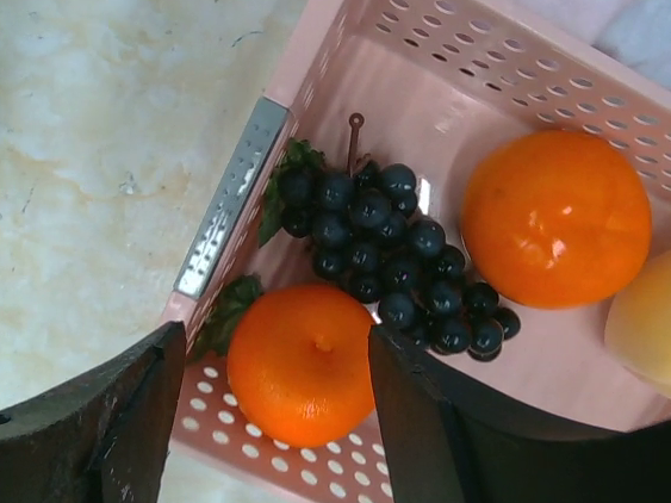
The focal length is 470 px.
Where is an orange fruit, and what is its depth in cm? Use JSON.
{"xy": [558, 222], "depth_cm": 20.2}
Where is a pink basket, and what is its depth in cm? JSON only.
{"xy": [452, 73], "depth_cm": 22.7}
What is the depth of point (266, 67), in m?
0.240
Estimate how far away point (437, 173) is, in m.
0.248
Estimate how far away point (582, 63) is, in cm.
16.3
